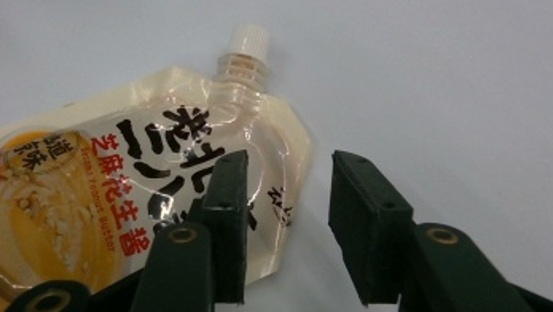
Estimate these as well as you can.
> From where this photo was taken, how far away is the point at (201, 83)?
0.145 metres
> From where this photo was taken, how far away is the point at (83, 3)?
0.168 metres
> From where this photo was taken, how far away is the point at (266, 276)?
0.122 metres
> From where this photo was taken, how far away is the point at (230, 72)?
0.140 metres
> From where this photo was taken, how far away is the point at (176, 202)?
0.117 metres
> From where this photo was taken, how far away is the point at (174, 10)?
0.172 metres
